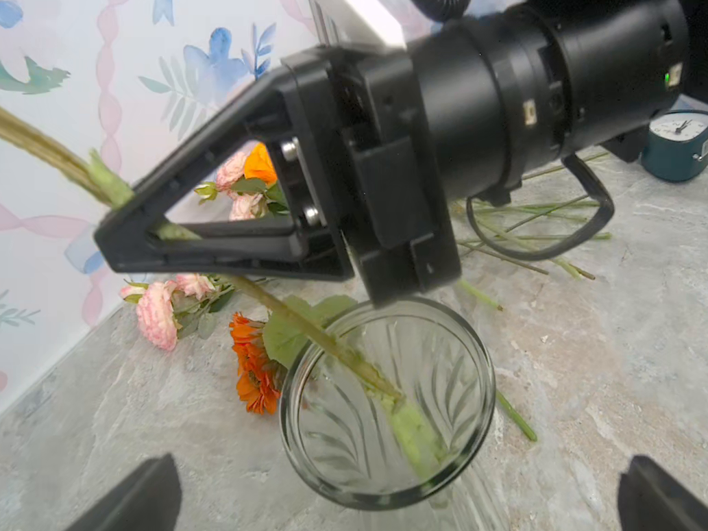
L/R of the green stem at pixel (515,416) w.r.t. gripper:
Right.
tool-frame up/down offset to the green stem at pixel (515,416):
23.9 cm down.
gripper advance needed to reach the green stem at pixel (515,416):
22.0 cm.
